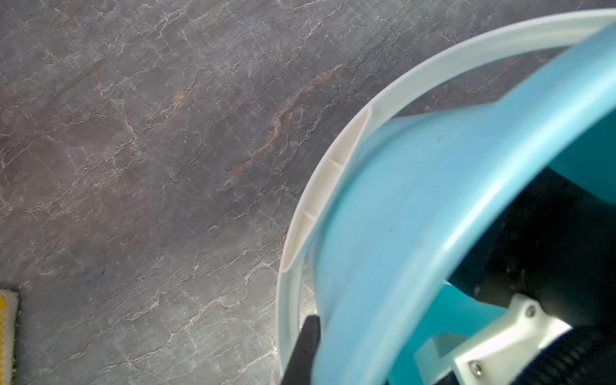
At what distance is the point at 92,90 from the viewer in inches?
11.52

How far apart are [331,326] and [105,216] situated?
31.0cm

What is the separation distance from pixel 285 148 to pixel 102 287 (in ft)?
0.779

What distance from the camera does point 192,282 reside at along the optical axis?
0.910ft

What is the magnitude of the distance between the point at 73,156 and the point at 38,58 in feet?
0.363

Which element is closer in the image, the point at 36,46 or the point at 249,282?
the point at 249,282

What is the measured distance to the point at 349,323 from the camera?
64 millimetres

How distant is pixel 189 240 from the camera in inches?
11.01

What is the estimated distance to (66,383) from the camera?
0.278m

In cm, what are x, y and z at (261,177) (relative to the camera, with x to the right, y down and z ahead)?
(-5.0, -1.6, 28.0)

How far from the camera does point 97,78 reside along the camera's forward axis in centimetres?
29.3

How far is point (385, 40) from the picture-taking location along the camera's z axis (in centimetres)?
28.3

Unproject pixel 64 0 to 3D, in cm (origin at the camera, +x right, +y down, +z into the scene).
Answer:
(-27.4, -20.3, 29.9)

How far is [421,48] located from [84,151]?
39.5 centimetres

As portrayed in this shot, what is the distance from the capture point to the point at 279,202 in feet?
0.911

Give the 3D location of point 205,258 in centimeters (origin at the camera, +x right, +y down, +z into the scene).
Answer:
(-10.9, 6.7, 27.8)

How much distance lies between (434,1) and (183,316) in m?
0.442

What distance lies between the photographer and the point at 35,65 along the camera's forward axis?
29.6 centimetres

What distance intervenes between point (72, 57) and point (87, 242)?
0.633 feet
